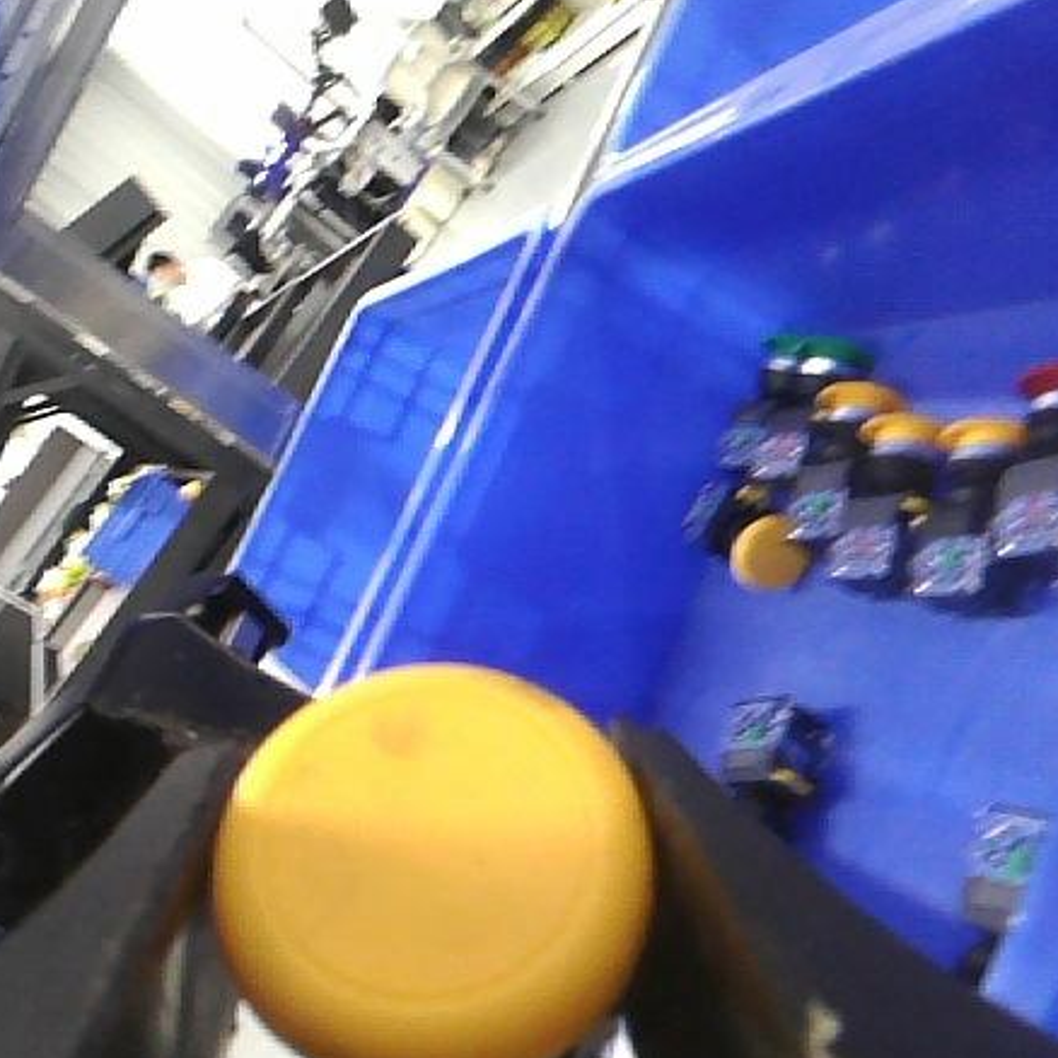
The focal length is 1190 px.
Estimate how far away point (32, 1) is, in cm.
88.0
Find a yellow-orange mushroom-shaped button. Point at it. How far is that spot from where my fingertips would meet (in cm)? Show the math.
Where the fingertips would meet: pixel (433, 828), depth ~ 11.7 cm
Yellow-orange mushroom-shaped button: pixel (436, 861), depth ~ 9.3 cm
Forward = object depth - fingertip depth = 9.3 - 11.7 = -2.4 cm
Right of the fingertips ~ 0.0 cm
Down from the fingertips ~ -0.4 cm
Distance = sqrt(forward**2 + right**2 + down**2) = sqrt((-2.4)**2 + 0.0**2 + (-0.4)**2) = 2.4 cm
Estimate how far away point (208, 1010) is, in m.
0.098
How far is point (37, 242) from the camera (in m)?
0.992
